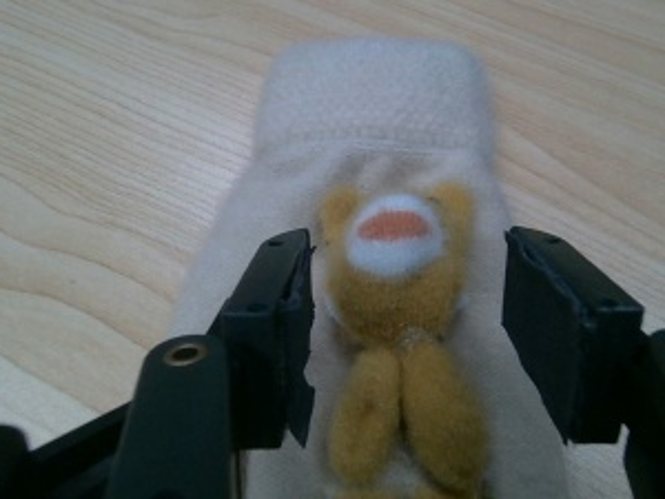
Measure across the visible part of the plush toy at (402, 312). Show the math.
Real size: about 5.9 cm
Endpoints: (398, 193), (408, 448)
Size in pixels = sqrt((408 - 398)^2 + (448 - 193)^2) = 255 px
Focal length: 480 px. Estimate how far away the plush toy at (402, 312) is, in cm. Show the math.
Distance = focal length * real size / size in pixels = 480 * 5.9 / 255 = 11.1 cm
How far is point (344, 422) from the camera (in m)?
0.094
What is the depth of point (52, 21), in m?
0.195
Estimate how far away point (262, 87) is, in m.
0.172
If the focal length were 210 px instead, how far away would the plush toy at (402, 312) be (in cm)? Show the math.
Distance = focal length * real size / size in pixels = 210 * 5.9 / 255 = 4.9 cm
